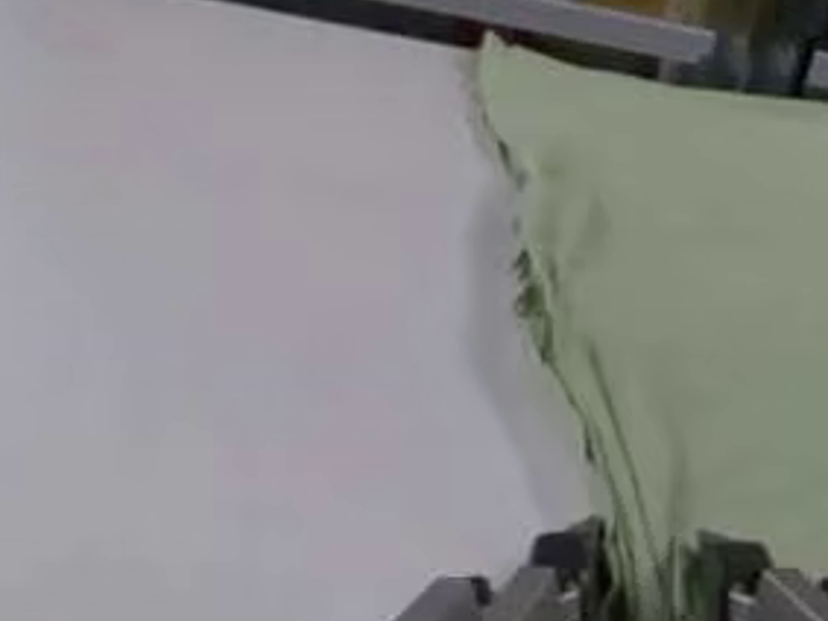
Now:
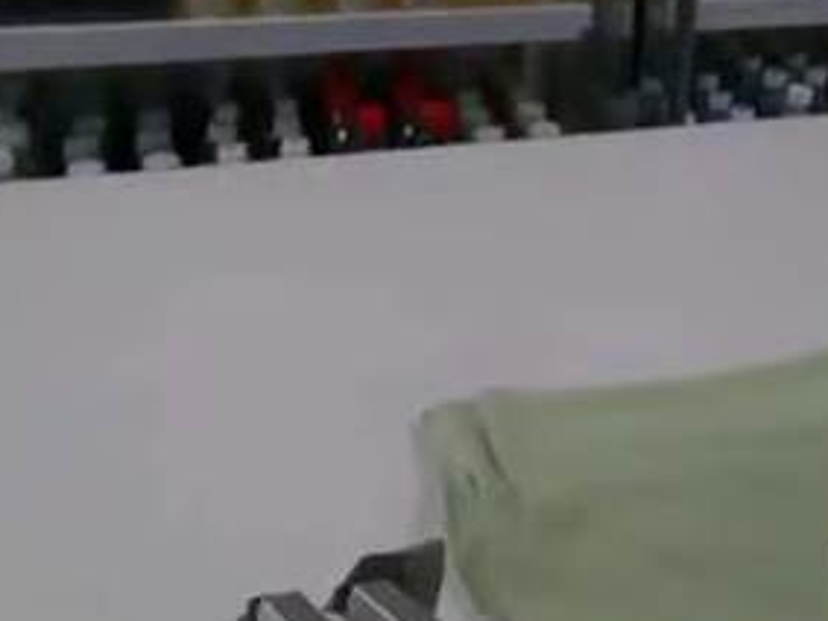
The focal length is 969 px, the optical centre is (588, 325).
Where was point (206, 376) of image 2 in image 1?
[133, 118]
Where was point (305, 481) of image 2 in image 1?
[161, 202]
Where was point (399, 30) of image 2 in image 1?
[526, 11]
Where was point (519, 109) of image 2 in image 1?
hidden
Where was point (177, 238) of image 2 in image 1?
[184, 37]
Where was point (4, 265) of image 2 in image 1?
[27, 13]
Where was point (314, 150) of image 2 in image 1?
hidden
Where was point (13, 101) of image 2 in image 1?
out of view
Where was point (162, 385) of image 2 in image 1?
[92, 113]
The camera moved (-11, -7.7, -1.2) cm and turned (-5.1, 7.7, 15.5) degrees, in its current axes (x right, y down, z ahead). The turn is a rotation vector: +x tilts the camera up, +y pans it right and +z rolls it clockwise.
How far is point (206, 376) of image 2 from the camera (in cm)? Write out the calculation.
Same point in image 1: (133, 118)
Lens distortion: small
With the camera's turn undone = (133, 118) rotated by (5.1, -7.7, -15.5) degrees = (-103, 168)
Parallax in x = -103 - 206 = -309 px
Pixels from centre = -103 - 588 = -691 px
Depth = (focal length * move right - pixels from centre * move ahead) / parallax = (969 * (-11) - (-691) * (-1.2)) / (-309) = (-10659 - 829.2) / (-309) = -11488.2 / (-309) = 37.2 cm
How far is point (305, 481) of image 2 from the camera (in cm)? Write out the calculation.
Same point in image 1: (161, 202)
Lens distortion: small
With the camera's turn undone = (161, 202) rotated by (5.1, -7.7, -15.5) degrees = (-41, 250)
Parallax in x = -41 - 305 = -346 px
Pixels from centre = -41 - 588 = -629 px
Depth = (focal length * move right - pixels from centre * move ahead) / parallax = (969 * (-11) - (-629) * (-1.2)) / (-346) = (-10659 - 754.8) / (-346) = -11413.8 / (-346) = 33.0 cm
